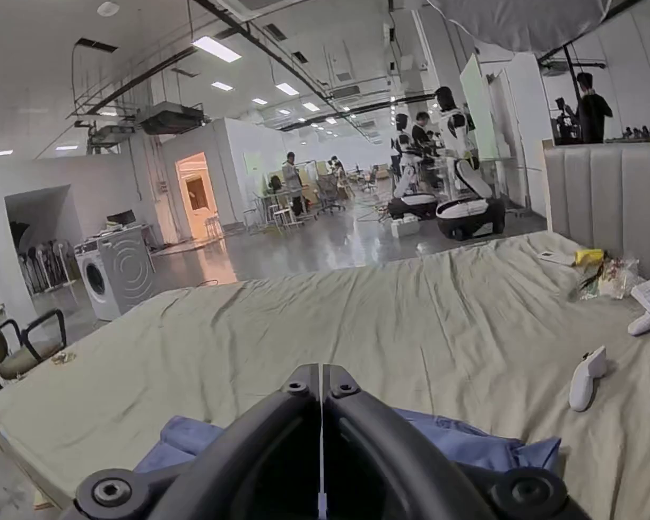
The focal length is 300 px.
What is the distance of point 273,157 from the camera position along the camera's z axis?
748.0cm

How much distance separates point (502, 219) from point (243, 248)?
4045mm

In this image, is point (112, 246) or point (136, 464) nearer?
point (136, 464)

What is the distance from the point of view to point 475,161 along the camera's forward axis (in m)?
2.723

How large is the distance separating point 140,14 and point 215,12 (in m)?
2.637

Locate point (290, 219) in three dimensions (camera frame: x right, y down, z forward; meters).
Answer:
(-0.712, -0.834, 6.142)

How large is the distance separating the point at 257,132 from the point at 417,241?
19.974 feet

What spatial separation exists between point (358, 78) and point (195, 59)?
14.172ft

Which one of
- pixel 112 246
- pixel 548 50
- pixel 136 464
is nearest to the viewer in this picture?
pixel 136 464

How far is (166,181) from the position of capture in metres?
7.329

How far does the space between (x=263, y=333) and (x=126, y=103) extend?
830.1 centimetres

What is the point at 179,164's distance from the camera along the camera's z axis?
7205 mm

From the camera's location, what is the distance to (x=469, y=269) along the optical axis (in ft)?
3.056

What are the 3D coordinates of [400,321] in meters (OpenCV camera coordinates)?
(0.189, 0.157, 0.736)

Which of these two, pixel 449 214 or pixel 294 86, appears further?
pixel 294 86

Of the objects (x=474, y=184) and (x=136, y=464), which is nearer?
(x=136, y=464)

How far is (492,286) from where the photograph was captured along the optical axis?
0.774 metres

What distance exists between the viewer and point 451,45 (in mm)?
4635

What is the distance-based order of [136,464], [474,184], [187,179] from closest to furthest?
1. [136,464]
2. [474,184]
3. [187,179]

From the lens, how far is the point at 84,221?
556.0cm

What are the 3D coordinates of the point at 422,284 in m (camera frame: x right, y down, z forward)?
(0.308, 0.079, 0.920)

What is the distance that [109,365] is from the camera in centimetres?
74.8

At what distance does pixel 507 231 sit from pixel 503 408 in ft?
9.184
